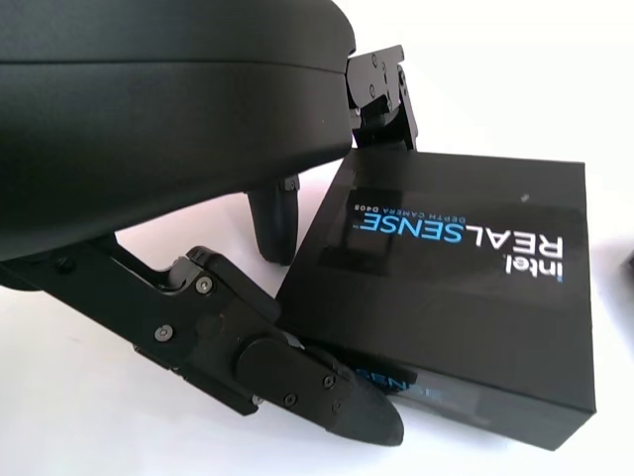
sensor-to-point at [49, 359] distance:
19.9 centimeters
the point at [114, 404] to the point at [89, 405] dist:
1.3 centimeters
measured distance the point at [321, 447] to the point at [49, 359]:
14.8 centimeters
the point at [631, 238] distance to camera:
18.6 centimeters
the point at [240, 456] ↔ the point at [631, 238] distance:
20.7 centimeters
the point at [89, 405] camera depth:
18.4 centimeters
